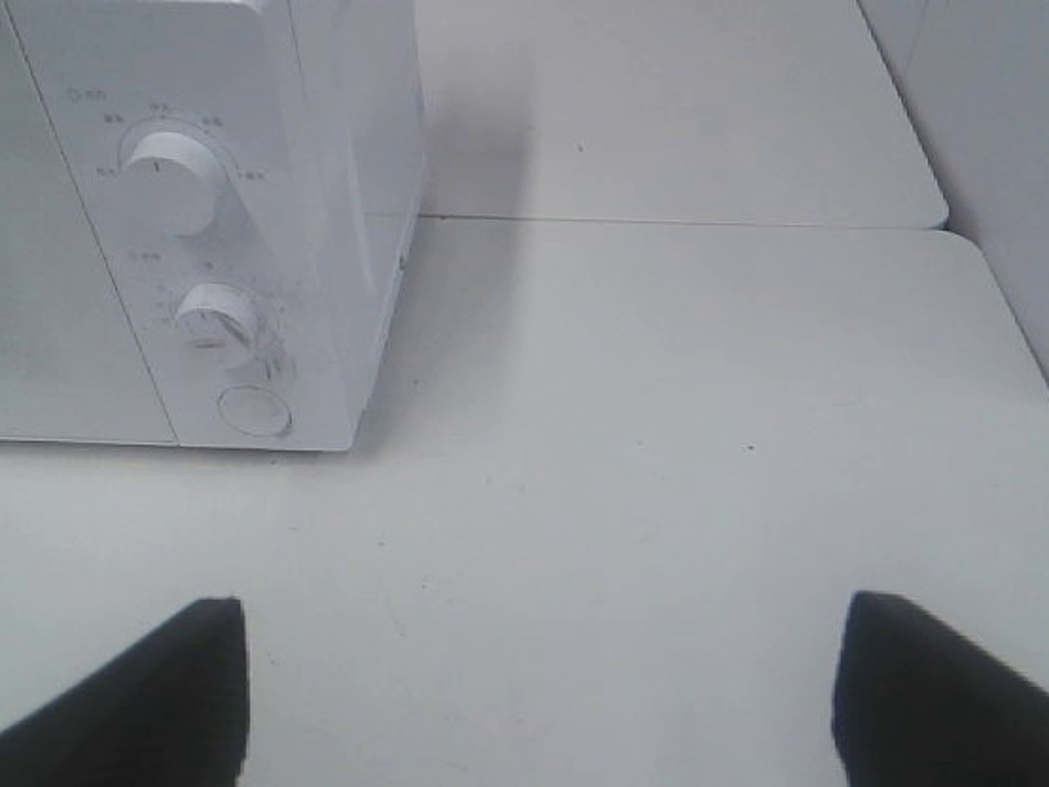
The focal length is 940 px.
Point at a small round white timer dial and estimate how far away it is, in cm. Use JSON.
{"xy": [171, 180], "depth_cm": 36.7}
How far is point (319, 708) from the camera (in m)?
0.41
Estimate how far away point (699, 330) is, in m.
0.60
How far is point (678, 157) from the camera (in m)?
0.74
